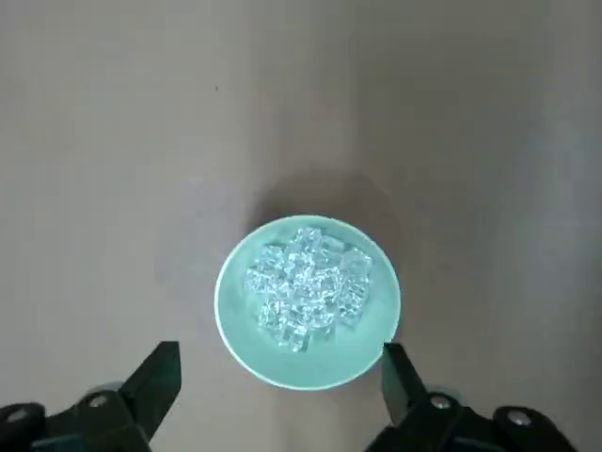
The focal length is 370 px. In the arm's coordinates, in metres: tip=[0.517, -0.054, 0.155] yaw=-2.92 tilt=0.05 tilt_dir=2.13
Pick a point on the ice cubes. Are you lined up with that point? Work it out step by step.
Ice cubes: pixel (308, 283)
Going straight down, the gripper lands at: (292, 265)
Error right in the image: about 0.012 m
Error up in the image: about -0.015 m
Image right, in the arm's axes = (cos(yaw), sin(yaw)) = (cos(-2.92), sin(-2.92)) = (-0.976, -0.220)
Image up, in the arm's axes = (-sin(yaw), cos(yaw)) = (0.220, -0.976)
Move = error right * image right + error up * image up = 0.012 * (-0.976, -0.220) + (-0.015) * (0.220, -0.976) = (-0.015, 0.012) m
New position = tip + move = (0.517, -0.054) + (-0.015, 0.012) = (0.502, -0.042) m
Length of the move = sqrt((-0.015)^2 + 0.012^2) = 0.019 m
Lined up (within 0.02 m)? 0.019 < 0.02, so yes
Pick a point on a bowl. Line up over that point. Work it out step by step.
Bowl: pixel (221, 329)
Going straight down, the gripper lands at: (292, 265)
Error right in the image: about -0.052 m
Error up in the image: about -0.041 m
Image right, in the arm's axes = (cos(yaw), sin(yaw)) = (cos(-2.92), sin(-2.92)) = (-0.976, -0.220)
Image up, in the arm's axes = (-sin(yaw), cos(yaw)) = (0.220, -0.976)
Move = error right * image right + error up * image up = -0.052 * (-0.976, -0.220) + (-0.041) * (0.220, -0.976) = (0.042, 0.051) m
New position = tip + move = (0.517, -0.054) + (0.042, 0.051) = (0.559, -0.003) m
Length of the move = sqrt(0.042^2 + 0.051^2) = 0.066 m
Lined up before the move (within 0.02 m)? 0.066 >= 0.02, so no
